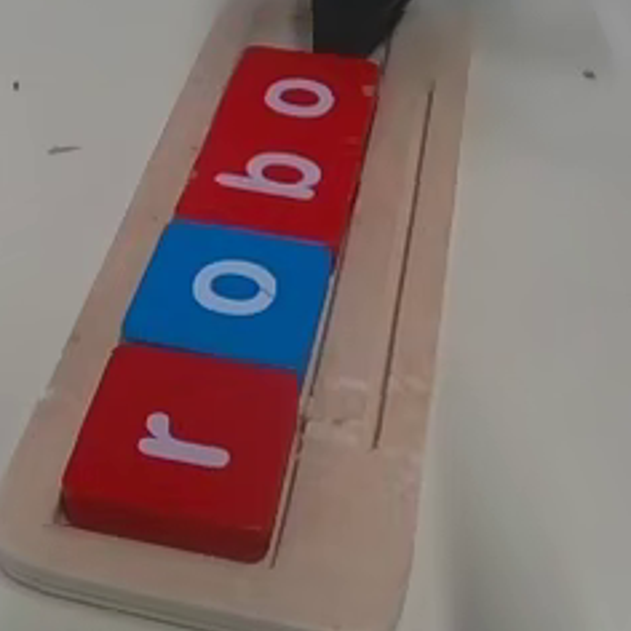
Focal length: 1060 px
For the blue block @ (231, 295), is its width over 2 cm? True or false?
True.
